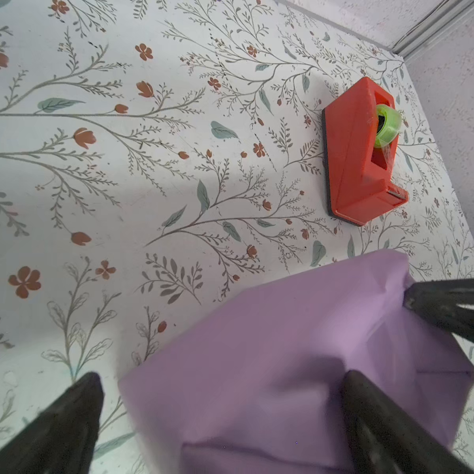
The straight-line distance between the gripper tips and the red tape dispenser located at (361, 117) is 32.3 cm.
